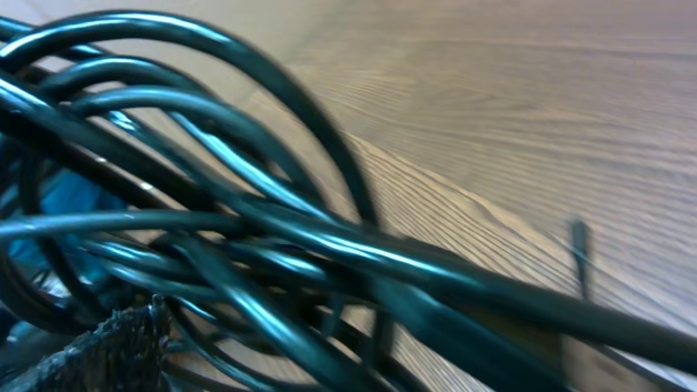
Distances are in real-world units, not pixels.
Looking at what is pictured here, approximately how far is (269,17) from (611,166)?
0.793m

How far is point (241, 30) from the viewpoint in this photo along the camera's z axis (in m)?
0.828

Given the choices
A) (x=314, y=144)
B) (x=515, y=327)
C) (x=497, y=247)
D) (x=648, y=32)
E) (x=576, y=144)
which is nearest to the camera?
(x=515, y=327)

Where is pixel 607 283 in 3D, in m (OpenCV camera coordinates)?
(0.173, 0.059, 0.242)

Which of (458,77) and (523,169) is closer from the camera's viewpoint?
(523,169)

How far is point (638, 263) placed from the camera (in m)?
0.240

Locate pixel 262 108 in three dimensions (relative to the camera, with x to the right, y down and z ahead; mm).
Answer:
(-185, -190, 778)

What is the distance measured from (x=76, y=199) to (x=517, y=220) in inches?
33.90

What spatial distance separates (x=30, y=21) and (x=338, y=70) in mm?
569

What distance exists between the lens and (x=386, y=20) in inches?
28.18

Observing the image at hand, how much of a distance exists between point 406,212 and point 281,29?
2.266 ft

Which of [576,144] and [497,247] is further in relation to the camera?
[576,144]

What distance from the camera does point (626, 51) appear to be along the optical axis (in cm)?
35.5

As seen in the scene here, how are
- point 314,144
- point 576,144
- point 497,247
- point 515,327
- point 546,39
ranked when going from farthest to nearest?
point 314,144 > point 546,39 > point 576,144 > point 497,247 > point 515,327

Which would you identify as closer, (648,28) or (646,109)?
(646,109)

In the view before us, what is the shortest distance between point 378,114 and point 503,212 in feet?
0.835

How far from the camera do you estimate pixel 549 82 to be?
0.382m

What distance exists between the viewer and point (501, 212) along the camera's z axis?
316mm

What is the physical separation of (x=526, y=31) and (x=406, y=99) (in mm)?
170

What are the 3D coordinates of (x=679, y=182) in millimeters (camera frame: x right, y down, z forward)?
(236, -10, 257)

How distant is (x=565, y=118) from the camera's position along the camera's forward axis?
0.343 meters

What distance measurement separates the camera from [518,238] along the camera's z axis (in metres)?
0.294

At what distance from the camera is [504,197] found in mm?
325
